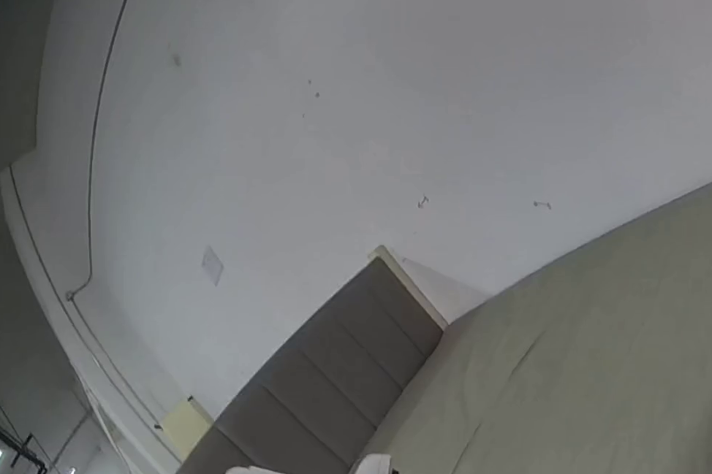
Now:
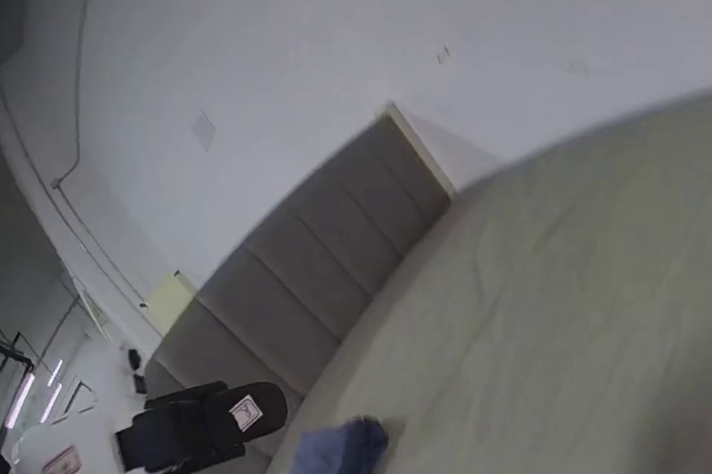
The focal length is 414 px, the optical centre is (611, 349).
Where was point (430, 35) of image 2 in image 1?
[408, 182]
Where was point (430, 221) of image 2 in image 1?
[425, 355]
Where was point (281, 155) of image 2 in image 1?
[286, 294]
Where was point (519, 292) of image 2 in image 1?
[497, 415]
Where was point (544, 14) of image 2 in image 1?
[504, 156]
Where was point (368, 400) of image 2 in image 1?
out of view
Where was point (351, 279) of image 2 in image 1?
[357, 411]
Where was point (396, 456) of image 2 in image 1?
out of view
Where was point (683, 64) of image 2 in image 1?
[631, 184]
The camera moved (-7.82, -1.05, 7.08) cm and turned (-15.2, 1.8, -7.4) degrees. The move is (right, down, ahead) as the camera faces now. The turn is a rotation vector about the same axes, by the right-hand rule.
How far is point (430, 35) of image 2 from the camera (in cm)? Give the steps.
In image 1: (408, 182)
Lens distortion: too large to triangulate
Depth by eye: about 86.2 cm
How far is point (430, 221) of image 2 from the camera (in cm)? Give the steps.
In image 1: (425, 355)
Lens distortion: too large to triangulate
Depth by eye: about 115.9 cm
